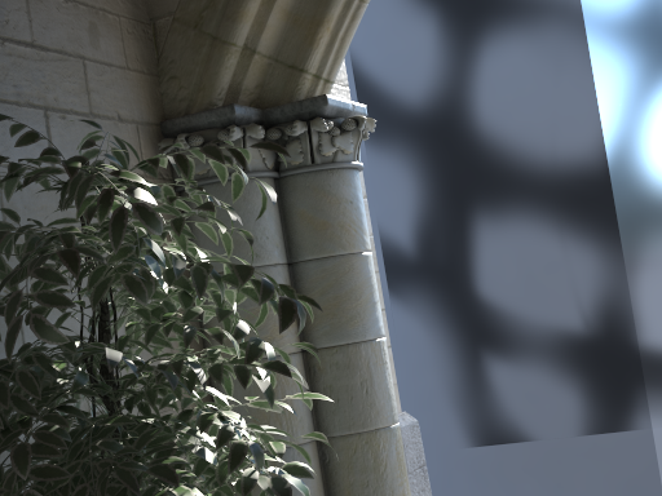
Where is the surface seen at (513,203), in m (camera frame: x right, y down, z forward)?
(0.72, -0.17, 4.51)

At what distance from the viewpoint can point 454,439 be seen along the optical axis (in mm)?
4619

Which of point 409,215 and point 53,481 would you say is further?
point 409,215

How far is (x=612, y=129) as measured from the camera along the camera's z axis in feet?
14.3

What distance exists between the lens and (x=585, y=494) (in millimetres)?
8637

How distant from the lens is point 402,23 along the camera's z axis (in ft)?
15.4

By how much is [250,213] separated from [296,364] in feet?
1.32

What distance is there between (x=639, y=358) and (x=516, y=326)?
0.49 m

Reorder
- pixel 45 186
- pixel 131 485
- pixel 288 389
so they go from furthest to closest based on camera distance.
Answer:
1. pixel 288 389
2. pixel 45 186
3. pixel 131 485

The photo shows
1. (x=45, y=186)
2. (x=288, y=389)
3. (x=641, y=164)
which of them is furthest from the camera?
(x=641, y=164)

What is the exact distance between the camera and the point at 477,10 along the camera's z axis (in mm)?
4572

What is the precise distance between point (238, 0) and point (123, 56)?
0.32 meters

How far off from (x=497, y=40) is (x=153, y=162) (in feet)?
9.30

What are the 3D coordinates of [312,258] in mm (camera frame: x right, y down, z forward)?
(-48, 29, 2960)

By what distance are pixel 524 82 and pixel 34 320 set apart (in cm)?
318

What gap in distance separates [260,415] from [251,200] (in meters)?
0.54

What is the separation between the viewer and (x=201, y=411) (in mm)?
1831

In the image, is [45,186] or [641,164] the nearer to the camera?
[45,186]

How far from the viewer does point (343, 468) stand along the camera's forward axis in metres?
2.93

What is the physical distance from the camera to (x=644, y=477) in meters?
8.46

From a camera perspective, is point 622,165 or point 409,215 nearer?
point 622,165

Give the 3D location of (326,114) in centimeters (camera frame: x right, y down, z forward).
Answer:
(-1, -34, 296)

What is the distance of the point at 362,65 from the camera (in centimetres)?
477
